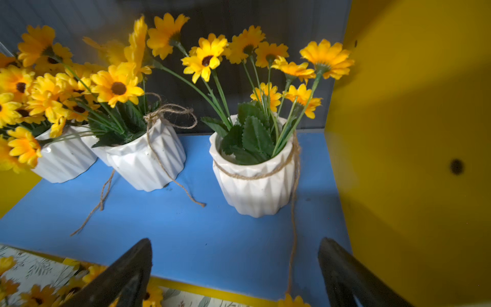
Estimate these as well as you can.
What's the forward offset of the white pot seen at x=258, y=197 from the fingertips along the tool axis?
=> 71 mm
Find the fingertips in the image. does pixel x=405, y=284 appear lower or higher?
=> Lower
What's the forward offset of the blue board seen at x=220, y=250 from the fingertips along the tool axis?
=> 60 mm
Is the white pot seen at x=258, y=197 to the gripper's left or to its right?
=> Right
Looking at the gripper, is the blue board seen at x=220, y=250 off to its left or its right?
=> Left
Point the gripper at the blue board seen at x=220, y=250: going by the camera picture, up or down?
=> Down
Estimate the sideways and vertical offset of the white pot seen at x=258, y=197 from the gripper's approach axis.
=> 18 mm right; 27 mm down
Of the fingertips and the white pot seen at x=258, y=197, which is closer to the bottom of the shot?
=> The fingertips
